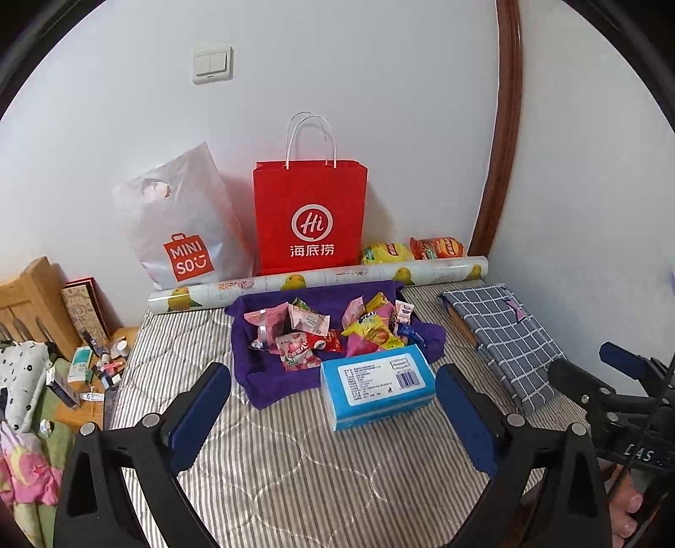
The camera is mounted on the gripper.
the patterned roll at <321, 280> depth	54.5 cm
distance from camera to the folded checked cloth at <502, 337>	45.6 cm
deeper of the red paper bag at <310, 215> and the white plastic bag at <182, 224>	The red paper bag
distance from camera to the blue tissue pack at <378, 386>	33.1 cm
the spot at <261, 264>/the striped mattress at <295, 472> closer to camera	The striped mattress at <295, 472>
